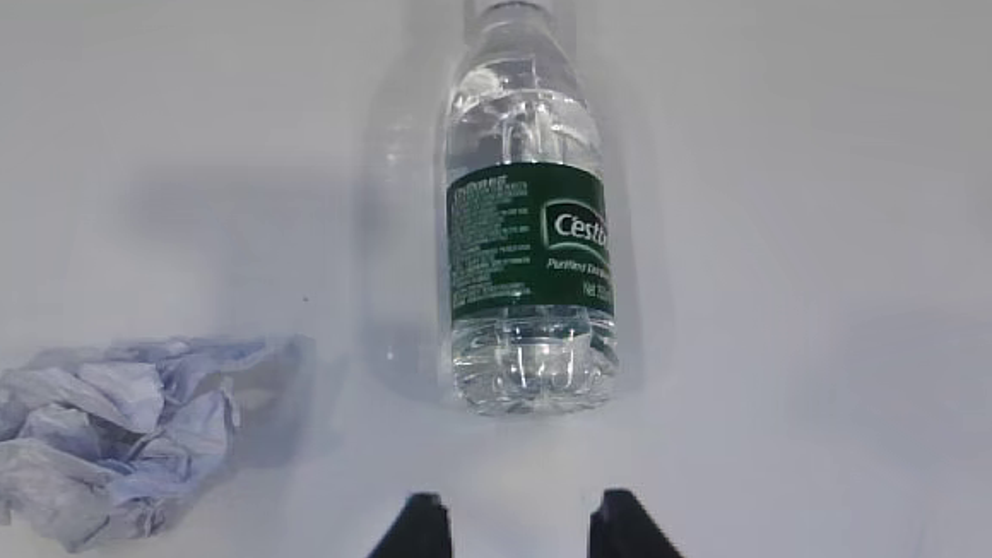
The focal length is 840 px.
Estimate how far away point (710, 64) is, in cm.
38.2
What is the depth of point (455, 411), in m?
0.329
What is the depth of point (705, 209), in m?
0.363
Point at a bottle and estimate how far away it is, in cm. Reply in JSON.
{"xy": [531, 279], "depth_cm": 28.5}
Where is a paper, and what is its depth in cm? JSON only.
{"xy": [94, 442], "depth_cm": 27.9}
